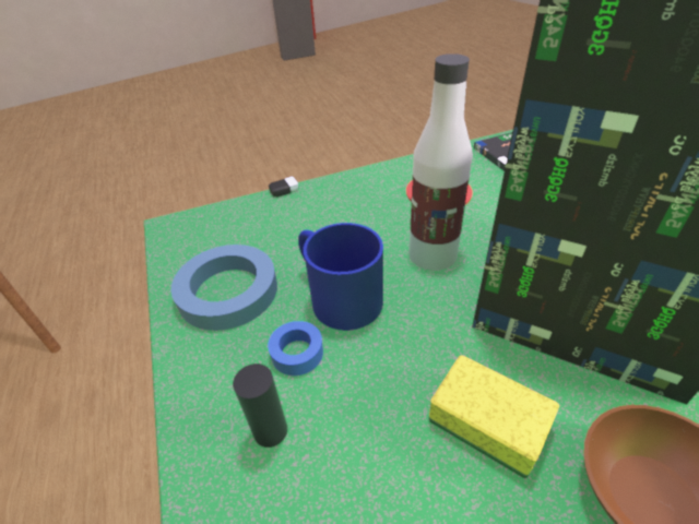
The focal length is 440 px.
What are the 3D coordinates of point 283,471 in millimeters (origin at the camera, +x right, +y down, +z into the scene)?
(-54, 171, 360)

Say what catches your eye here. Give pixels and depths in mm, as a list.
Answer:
- bottle (441,170): 436 mm
- mug (344,290): 425 mm
- cylinder (261,404): 331 mm
- sponge (493,415): 349 mm

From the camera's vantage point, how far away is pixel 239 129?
229.9 cm

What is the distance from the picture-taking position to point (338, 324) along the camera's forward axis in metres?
0.460

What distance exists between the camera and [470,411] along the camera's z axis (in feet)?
1.158

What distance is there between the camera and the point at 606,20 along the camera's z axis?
0.248 m

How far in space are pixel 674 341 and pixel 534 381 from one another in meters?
0.115

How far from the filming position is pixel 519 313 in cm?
41.4

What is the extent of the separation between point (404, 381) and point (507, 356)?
10.5cm

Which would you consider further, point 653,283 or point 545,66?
point 653,283

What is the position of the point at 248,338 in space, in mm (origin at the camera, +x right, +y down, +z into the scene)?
(-106, 81, 463)

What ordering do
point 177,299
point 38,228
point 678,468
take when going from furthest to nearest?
point 38,228, point 177,299, point 678,468

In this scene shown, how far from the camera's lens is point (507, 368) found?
420mm

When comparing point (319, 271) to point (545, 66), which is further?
point (319, 271)

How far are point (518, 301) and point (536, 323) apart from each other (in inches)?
1.13

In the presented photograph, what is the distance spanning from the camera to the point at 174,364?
1.458 feet

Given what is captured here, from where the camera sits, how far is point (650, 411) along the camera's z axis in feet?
1.136

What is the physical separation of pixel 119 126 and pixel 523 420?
2639 mm
